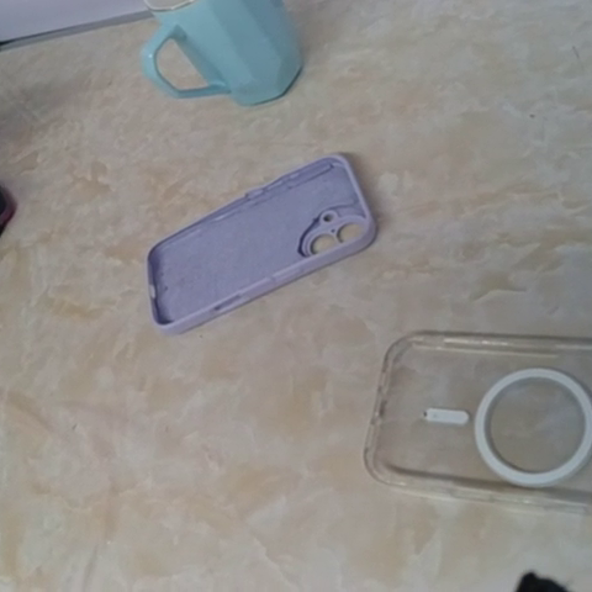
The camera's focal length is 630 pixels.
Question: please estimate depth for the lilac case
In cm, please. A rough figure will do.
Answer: 40 cm

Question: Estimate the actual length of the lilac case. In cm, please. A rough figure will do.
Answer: 15 cm

